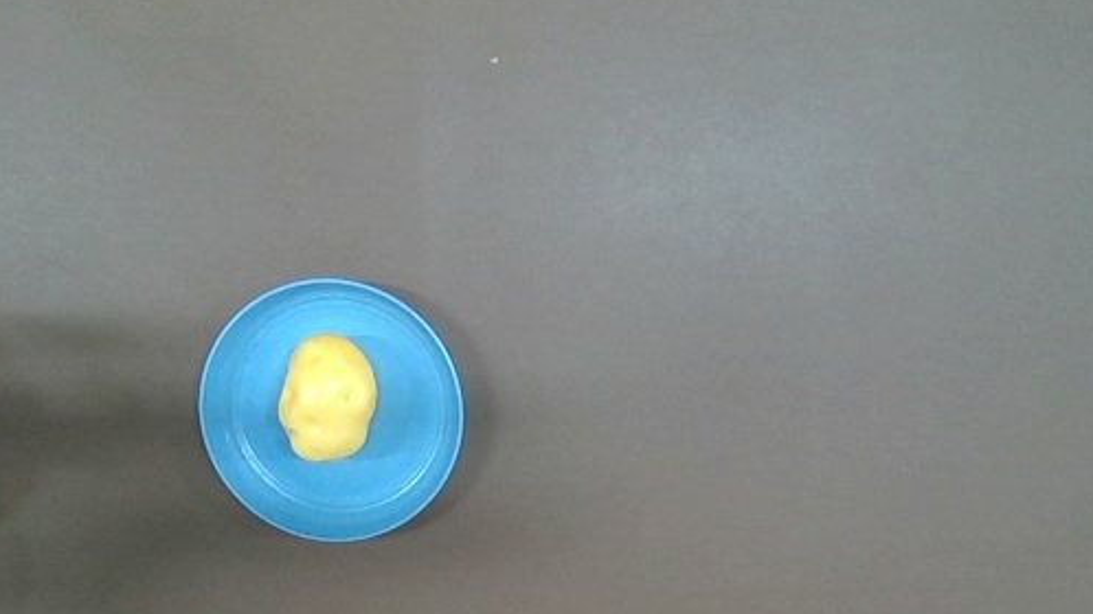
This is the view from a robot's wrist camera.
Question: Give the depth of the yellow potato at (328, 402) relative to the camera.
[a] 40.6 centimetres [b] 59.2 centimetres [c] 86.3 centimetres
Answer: [b] 59.2 centimetres

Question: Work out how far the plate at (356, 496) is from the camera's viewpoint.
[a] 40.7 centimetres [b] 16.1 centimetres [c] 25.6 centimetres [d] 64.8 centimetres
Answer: [d] 64.8 centimetres

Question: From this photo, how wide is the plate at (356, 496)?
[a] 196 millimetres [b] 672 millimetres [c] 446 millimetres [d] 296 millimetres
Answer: [a] 196 millimetres

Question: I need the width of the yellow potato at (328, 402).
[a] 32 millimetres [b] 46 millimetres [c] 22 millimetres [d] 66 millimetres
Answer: [d] 66 millimetres

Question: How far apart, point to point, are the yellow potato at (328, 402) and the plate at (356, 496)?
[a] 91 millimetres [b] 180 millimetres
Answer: [a] 91 millimetres

